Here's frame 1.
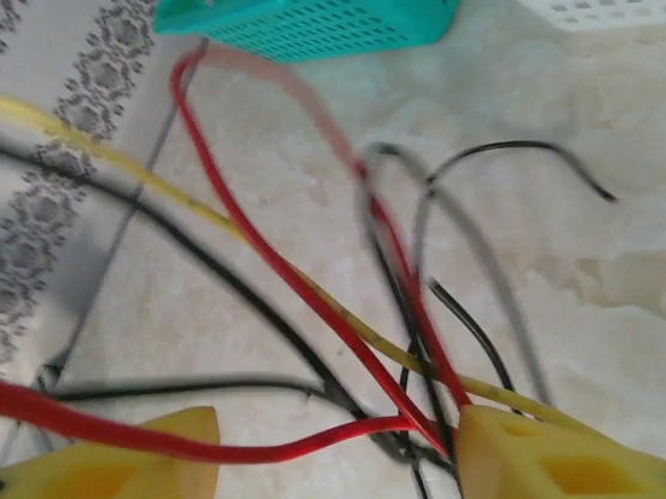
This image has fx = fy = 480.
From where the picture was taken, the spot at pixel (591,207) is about 8.4 inches away.
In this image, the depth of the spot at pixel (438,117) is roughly 11.5 inches.
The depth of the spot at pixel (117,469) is 2.8 inches.
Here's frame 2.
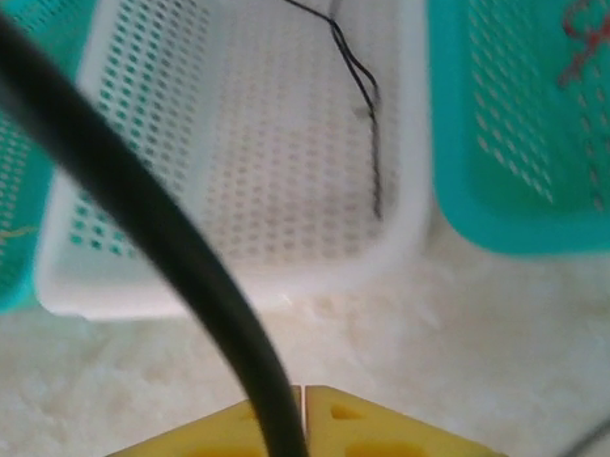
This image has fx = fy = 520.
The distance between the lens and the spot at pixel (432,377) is 11.0 inches.
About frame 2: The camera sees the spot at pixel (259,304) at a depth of 9.0 inches.
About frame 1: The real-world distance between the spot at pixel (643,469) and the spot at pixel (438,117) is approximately 10.0 inches.
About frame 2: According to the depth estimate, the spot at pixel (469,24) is 8.7 inches from the camera.
